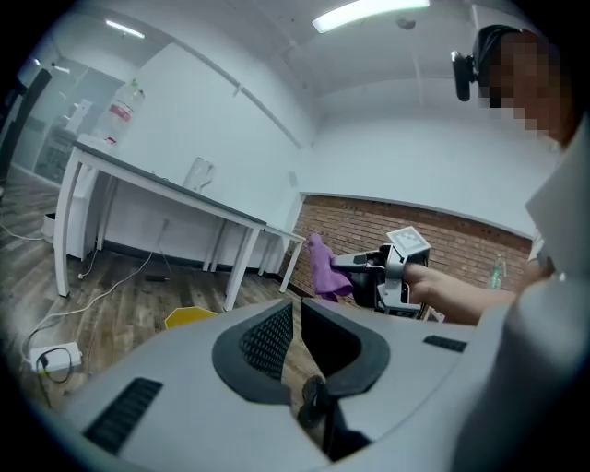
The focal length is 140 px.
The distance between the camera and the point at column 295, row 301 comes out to 5.2 feet.
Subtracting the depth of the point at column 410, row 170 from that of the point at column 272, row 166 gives 1.8 feet.
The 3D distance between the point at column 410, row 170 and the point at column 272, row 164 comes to 5.6 feet.
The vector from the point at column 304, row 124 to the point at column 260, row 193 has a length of 4.7 feet.
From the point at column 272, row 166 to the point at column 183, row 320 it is 6.1 feet.
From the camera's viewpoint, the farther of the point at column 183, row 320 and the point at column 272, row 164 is the point at column 272, row 164.
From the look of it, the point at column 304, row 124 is 6.5 feet from the camera.
